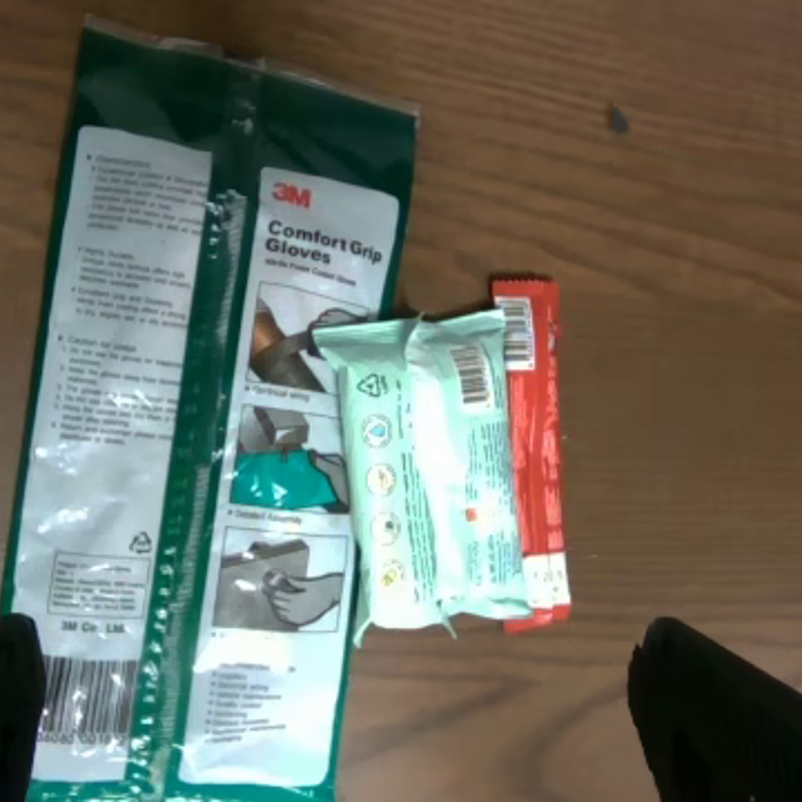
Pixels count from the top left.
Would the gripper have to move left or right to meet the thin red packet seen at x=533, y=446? right
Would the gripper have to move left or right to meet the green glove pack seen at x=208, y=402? left
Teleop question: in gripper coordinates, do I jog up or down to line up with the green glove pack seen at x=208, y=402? down
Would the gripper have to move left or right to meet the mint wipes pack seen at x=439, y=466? right
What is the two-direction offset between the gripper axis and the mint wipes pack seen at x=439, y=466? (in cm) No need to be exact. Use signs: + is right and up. [4, -8]
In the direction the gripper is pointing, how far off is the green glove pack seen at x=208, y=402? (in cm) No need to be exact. 18
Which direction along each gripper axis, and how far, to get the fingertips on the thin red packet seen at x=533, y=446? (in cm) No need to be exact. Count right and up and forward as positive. [9, -8, 20]
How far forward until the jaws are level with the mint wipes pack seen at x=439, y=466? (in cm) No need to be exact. 18
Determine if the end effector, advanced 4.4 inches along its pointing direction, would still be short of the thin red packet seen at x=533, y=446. yep
